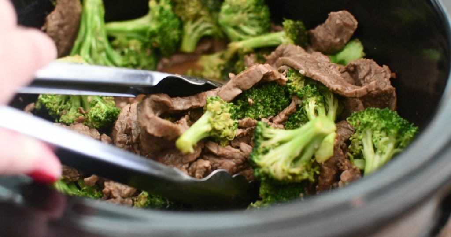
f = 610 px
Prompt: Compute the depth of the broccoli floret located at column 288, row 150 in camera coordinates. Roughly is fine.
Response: Estimated at 35 centimetres.

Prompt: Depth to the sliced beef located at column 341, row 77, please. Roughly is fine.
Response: Somewhere near 40 centimetres.

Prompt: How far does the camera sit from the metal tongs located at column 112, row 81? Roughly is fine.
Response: Somewhere near 35 centimetres.

